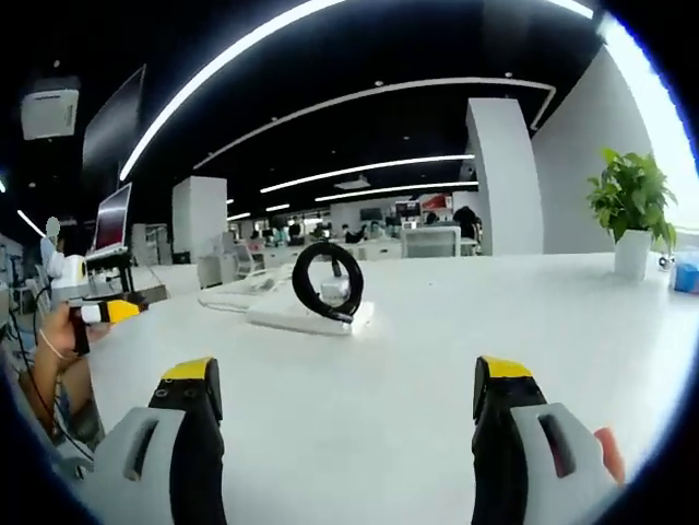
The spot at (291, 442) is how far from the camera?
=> 0.12 meters, roughly.
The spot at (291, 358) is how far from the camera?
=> 0.25 meters, roughly.
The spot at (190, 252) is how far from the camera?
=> 3.79 meters, roughly.
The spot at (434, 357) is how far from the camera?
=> 0.23 meters, roughly.
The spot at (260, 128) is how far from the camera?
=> 2.99 meters, roughly.
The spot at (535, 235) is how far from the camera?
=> 2.07 meters, roughly.
